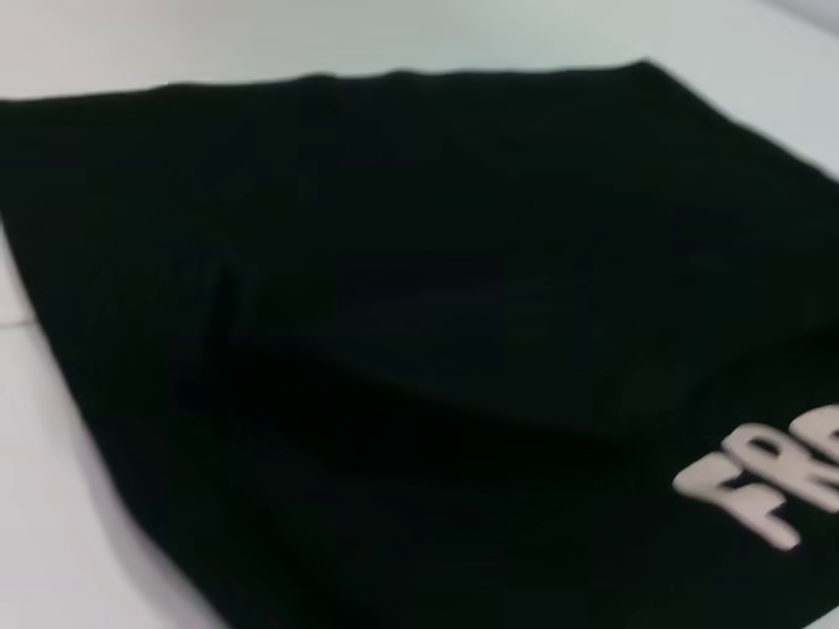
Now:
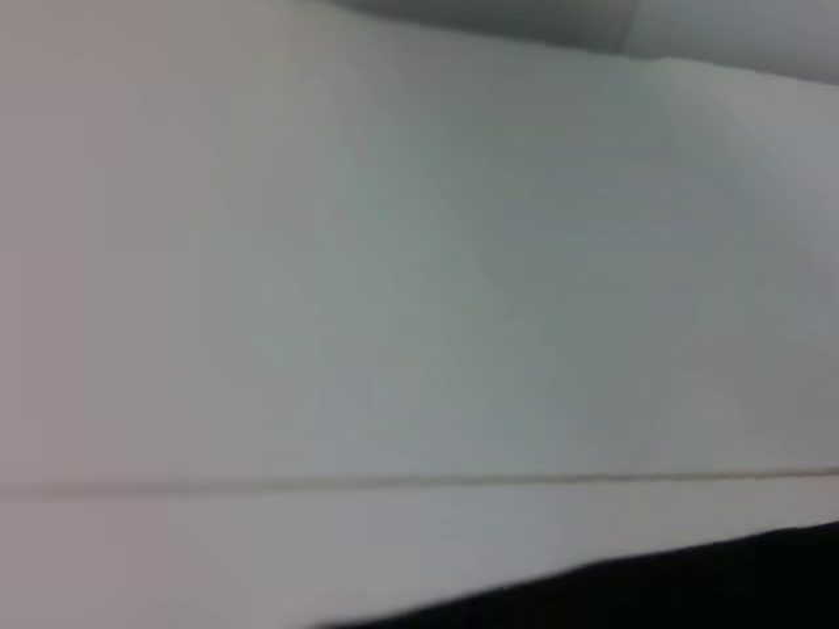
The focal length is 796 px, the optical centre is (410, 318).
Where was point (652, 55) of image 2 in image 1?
out of view
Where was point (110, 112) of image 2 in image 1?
out of view
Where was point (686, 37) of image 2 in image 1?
out of view
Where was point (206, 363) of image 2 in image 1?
out of view
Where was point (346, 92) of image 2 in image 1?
out of view
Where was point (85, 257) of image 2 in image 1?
out of view
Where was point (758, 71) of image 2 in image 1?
out of view
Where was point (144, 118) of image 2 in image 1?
out of view
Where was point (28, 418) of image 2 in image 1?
out of view
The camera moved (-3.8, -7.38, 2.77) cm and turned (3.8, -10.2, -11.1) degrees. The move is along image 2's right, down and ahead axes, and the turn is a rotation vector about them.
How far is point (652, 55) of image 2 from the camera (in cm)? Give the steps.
In image 1: out of view, so can't triangulate
Depth ≈ 86.1 cm
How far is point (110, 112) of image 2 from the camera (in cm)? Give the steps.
In image 1: out of view, so can't triangulate
Depth ≈ 51.3 cm
